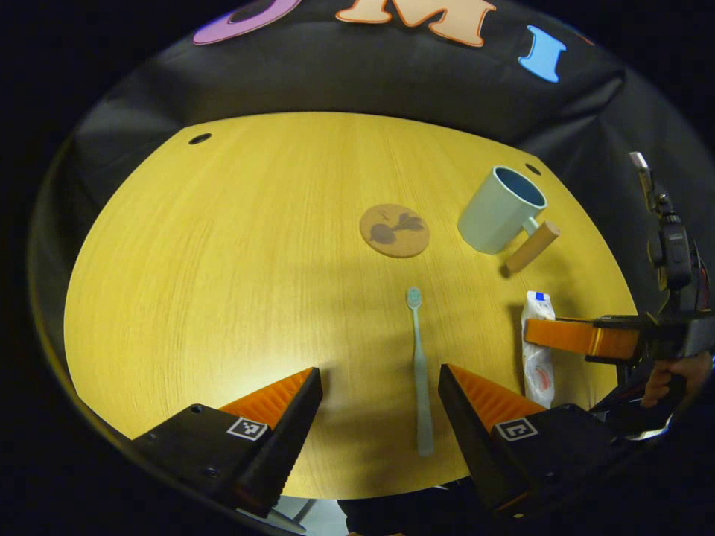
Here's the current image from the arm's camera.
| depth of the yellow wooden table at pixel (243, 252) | 0.235 m |
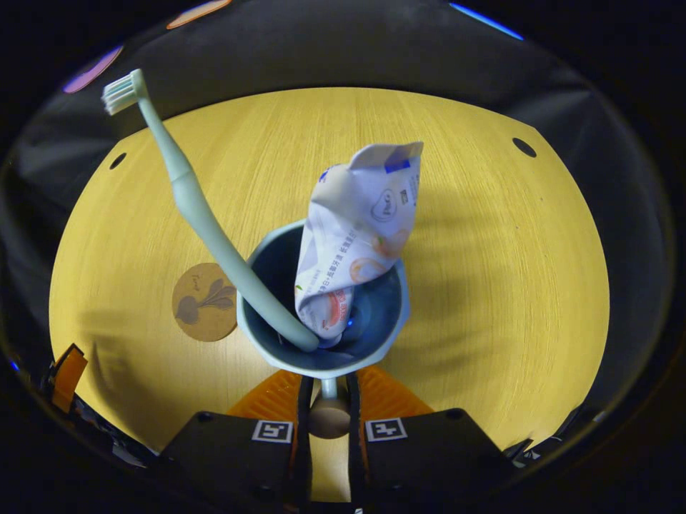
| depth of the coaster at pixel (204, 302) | 0.174 m |
